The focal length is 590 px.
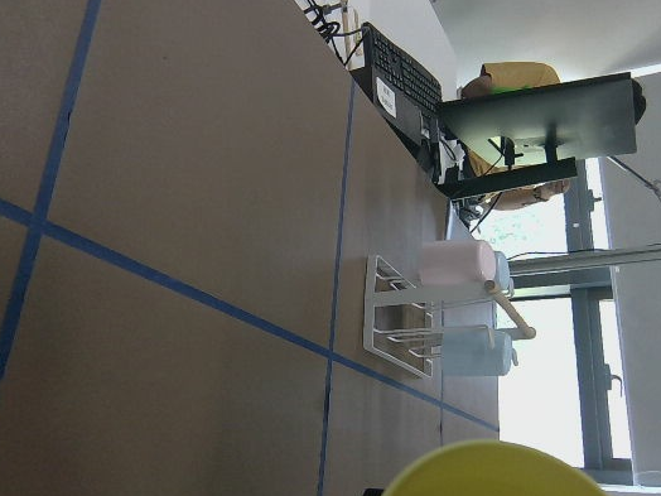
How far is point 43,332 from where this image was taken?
370 millimetres

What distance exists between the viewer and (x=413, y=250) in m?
0.975

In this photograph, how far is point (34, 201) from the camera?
0.376m

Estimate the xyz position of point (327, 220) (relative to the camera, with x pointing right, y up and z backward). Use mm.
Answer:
(-4, 34, -724)

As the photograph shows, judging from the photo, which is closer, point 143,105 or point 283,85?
point 143,105

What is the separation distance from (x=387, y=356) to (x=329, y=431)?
0.574 ft

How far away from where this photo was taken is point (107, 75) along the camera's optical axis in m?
0.443

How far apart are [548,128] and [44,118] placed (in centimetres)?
98.5

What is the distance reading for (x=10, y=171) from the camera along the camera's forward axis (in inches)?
14.34

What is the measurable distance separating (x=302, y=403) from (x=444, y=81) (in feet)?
4.059

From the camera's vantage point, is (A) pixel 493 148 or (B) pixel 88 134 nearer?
(B) pixel 88 134

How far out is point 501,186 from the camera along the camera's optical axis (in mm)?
1254

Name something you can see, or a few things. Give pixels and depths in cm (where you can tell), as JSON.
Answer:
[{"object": "wooden peg", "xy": [510, 309], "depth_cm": 77.4}, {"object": "white wire rack", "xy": [389, 323]}, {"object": "keyboard", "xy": [396, 75]}, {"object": "pink cup", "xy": [459, 263], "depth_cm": 75.5}, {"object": "brown table", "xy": [173, 147], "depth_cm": 49.7}, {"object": "blue cup", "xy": [474, 348], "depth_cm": 76.9}]

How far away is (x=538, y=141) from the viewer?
122.2 centimetres

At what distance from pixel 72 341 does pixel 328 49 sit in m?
0.539

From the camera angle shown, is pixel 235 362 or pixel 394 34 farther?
pixel 394 34

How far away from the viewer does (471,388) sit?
3.852ft

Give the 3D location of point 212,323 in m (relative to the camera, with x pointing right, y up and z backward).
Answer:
(-0.104, -0.067, -0.514)
